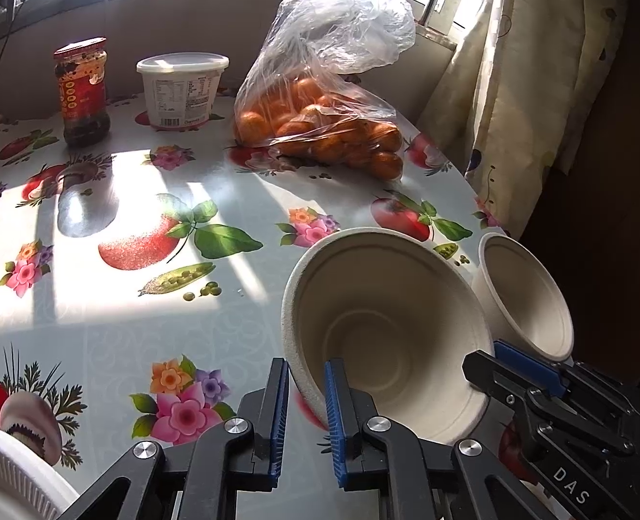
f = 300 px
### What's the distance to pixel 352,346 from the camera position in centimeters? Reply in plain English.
It's roughly 17.8 cm from the lens.

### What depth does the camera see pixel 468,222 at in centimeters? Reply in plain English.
33.3 cm.

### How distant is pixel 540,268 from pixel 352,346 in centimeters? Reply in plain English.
I'd say 22.5 cm.

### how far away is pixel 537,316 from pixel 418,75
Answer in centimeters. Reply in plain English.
They're about 57.4 cm apart.

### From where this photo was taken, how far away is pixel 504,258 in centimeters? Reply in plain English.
Maybe 25.3 cm.

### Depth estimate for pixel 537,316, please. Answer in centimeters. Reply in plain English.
24.0 cm, roughly.

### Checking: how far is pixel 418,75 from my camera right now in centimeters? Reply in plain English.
Around 56.0 cm.

